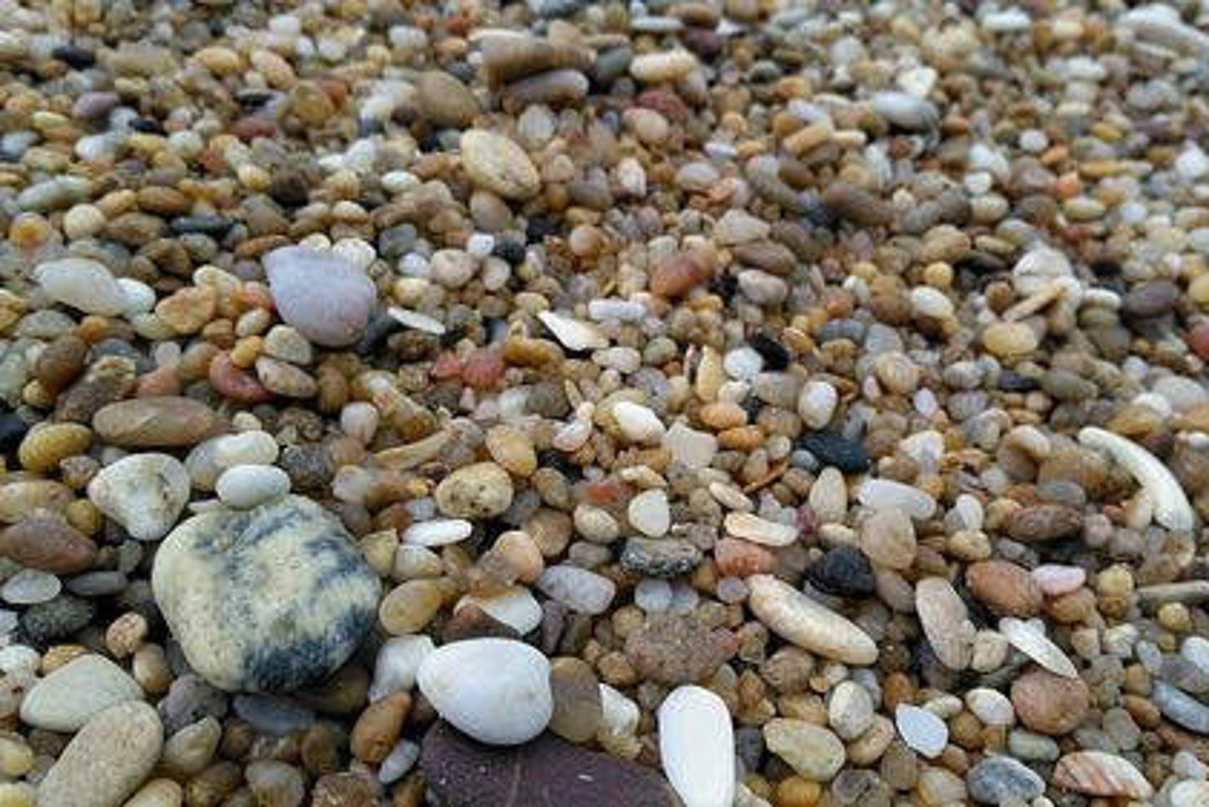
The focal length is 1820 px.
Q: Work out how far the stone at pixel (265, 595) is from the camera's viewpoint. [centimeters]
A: Somewhere near 30.5 centimeters.
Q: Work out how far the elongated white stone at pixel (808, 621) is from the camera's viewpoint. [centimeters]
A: Somewhere near 33.1 centimeters.
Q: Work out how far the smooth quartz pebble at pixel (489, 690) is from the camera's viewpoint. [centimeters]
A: Somewhere near 30.0 centimeters.
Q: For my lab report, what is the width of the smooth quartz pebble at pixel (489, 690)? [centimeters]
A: 2.2 centimeters wide.
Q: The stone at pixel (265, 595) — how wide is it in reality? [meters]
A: 0.038 meters, roughly.
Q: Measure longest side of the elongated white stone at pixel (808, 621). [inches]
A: 1.1 inches.
